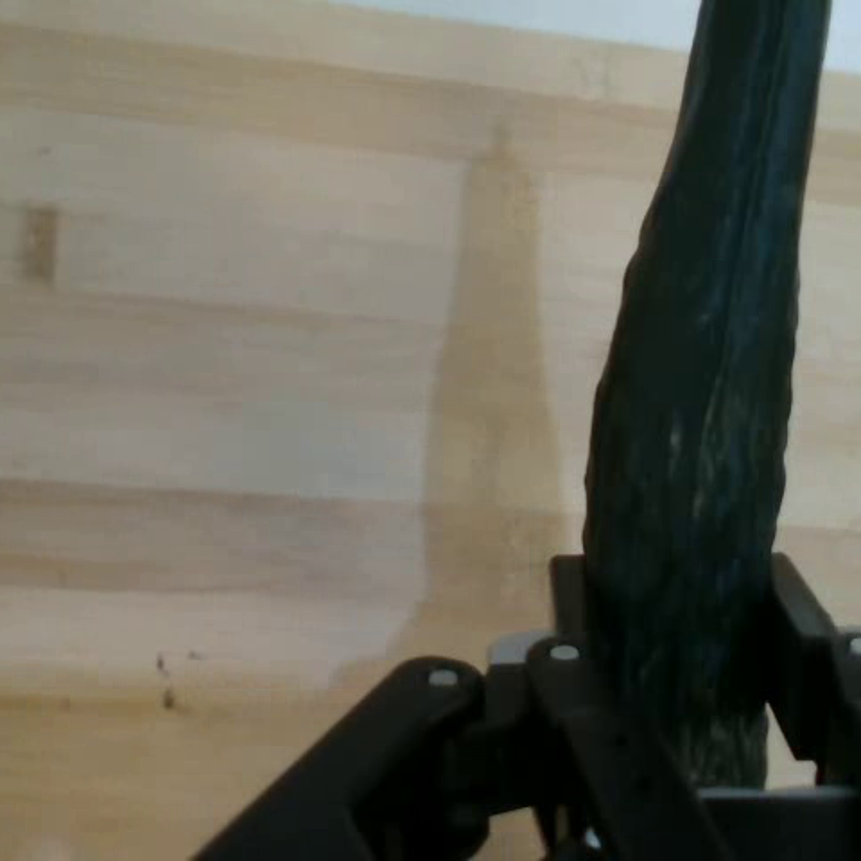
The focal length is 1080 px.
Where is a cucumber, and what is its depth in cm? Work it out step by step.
Position in the image: (707, 395)
Edges: (601, 379), (792, 395)
Span in pixels = √((792 − 601)² + (395 − 379)²) = 192 px
Physical span ≈ 2.8 cm
Distance = focal length × physical span / span in pixels = 1080 × 2.8 / 192 = 15.8 cm
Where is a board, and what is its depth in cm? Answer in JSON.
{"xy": [167, 415], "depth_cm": 26.8}
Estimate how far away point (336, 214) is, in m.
0.29
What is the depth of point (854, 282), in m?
0.32
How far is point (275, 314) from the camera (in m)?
0.28
